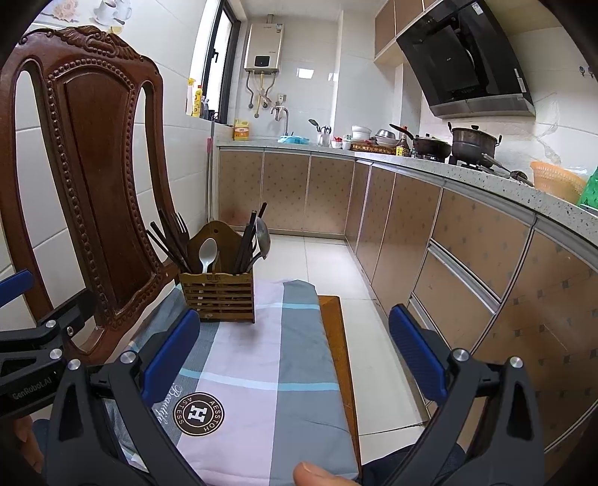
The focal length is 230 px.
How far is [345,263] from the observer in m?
1.66

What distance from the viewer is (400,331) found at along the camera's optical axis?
99 mm

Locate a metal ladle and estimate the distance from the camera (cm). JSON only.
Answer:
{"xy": [262, 236], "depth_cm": 33.7}

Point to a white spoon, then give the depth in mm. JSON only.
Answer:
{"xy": [207, 254], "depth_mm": 427}

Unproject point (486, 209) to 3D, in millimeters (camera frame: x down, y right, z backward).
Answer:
(-91, 511, -458)

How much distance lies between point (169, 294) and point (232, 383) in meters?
0.27

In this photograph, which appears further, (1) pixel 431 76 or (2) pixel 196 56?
(2) pixel 196 56

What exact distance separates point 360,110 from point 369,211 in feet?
3.44

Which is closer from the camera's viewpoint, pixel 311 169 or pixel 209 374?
pixel 209 374

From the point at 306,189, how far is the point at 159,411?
181.1cm

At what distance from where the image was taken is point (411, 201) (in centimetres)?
89.8

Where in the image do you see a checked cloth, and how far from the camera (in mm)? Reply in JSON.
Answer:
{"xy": [262, 370], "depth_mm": 344}

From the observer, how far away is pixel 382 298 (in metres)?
1.12

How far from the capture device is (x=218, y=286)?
0.41 meters

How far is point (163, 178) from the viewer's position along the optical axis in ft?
1.45

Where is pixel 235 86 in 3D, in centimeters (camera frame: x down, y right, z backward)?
(-159.9, -62.1, -191.0)

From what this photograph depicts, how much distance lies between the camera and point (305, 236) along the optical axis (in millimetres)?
2060

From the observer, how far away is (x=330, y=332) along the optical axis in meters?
0.45

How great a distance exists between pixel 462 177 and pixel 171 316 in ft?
2.80

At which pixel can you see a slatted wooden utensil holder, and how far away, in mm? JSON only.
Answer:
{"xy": [218, 297], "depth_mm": 419}

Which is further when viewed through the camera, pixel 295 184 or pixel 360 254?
pixel 295 184
